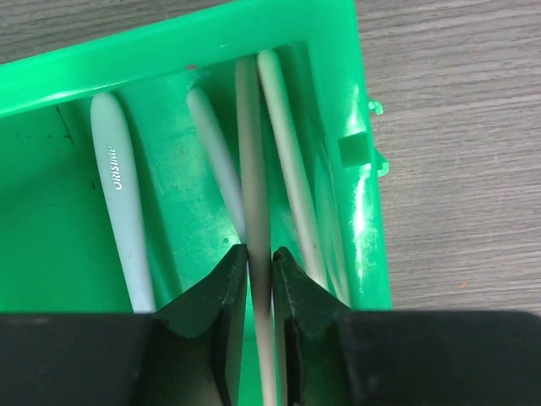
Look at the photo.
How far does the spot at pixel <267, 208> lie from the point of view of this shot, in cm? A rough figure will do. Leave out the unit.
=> 13
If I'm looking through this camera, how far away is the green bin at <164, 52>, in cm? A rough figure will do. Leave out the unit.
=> 8
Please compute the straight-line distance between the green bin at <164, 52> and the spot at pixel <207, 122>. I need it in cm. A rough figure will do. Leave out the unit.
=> 7
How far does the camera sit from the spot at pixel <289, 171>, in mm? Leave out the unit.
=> 135
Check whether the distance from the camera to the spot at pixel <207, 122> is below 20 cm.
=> yep
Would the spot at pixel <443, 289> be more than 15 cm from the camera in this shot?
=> yep
